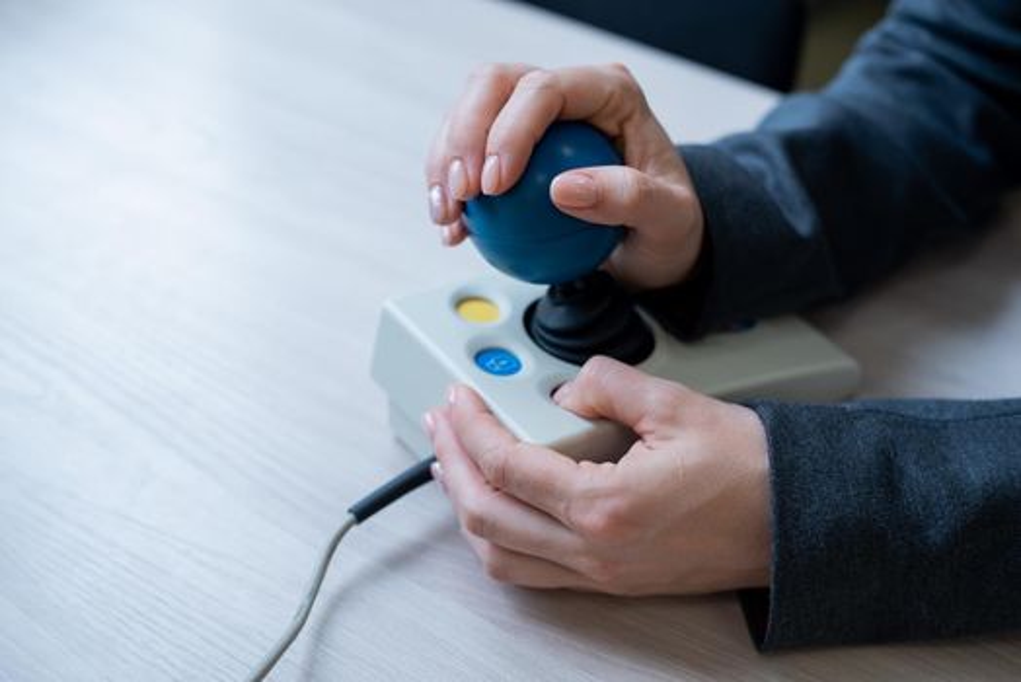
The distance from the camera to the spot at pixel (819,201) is 788 millimetres.
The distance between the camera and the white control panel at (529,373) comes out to 672 millimetres.
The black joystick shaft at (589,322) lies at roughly 686 millimetres from the camera.
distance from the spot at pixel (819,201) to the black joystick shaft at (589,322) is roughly 165 millimetres
